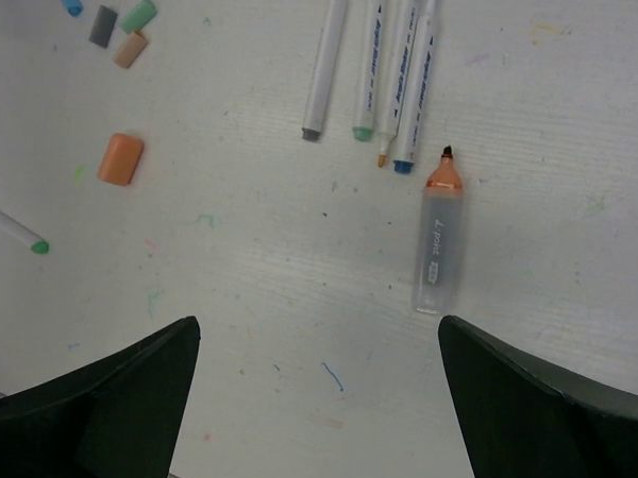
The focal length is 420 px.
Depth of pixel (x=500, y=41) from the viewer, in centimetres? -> The picture puts pixel (x=500, y=41) at a depth of 24.0 cm.
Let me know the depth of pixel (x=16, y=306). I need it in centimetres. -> The camera is separated from pixel (x=16, y=306) by 41.5 cm.
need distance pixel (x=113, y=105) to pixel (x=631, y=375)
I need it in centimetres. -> The straight-line distance between pixel (x=113, y=105) and pixel (x=631, y=375) is 41.1 cm.
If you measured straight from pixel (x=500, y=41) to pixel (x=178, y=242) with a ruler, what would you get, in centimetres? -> distance from pixel (x=500, y=41) to pixel (x=178, y=242) is roughly 26.5 cm
